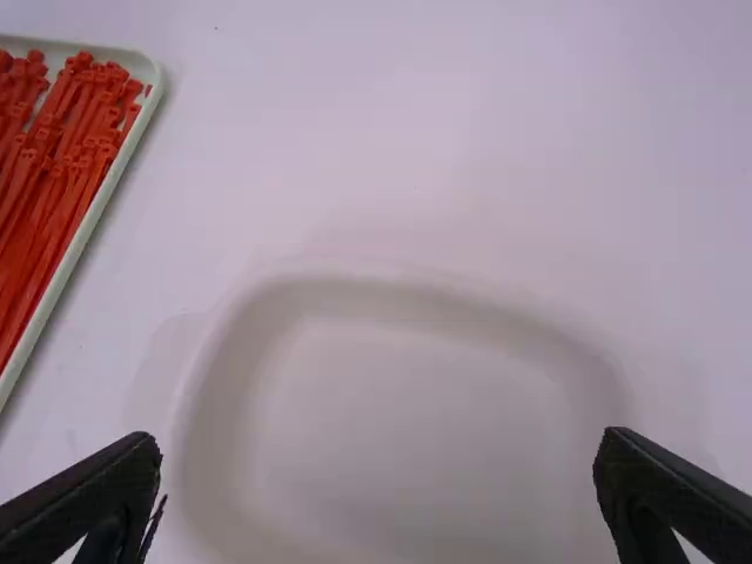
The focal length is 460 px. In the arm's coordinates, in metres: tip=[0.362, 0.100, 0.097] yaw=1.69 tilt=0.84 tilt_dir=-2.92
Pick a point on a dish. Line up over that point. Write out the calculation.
Dish: pixel (401, 282)
Spot straight below the gripper: (415, 464)
Gap right in the picture ≈ -0.001 m
Gap up in the picture ≈ 0.078 m
Picture right, in the arm's axes = (cos(yaw), sin(yaw)) = (cos(1.69), sin(1.69)) = (-0.119, 0.993)
Picture up, in the arm's axes = (-sin(yaw), cos(yaw)) = (-0.993, -0.119)
Move = gap right × picture right + gap up × picture up = -0.001 × (-0.119, 0.993) + 0.078 × (-0.993, -0.119) = (-0.077, -0.010) m
Goal = tip + move = (0.362, 0.100) + (-0.077, -0.010) = (0.285, 0.090) m
Distance to move = √((-0.077)² + (-0.010)²) = 0.078 m
Lined up to begin with (within 0.02 m)? 0.078 ≥ 0.02, so no
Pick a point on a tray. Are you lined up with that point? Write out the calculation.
Tray: pixel (103, 197)
Spot straight below the gripper: (415, 464)
Gap right in the picture ≈ -0.182 m
Gap up in the picture ≈ 0.154 m
Picture right, in the arm's axes = (cos(yaw), sin(yaw)) = (cos(1.69), sin(1.69)) = (-0.119, 0.993)
Picture up, in the arm's axes = (-sin(yaw), cos(yaw)) = (-0.993, -0.119)
Move = gap right × picture right + gap up × picture up = -0.182 × (-0.119, 0.993) + 0.154 × (-0.993, -0.119) = (-0.131, -0.199) m
Goal = tip + move = (0.362, 0.100) + (-0.131, -0.199) = (0.231, -0.099) m
Distance to move = √((-0.131)² + (-0.199)²) = 0.238 m
Lined up (within 0.02 m)? 0.238 ≥ 0.02, so no
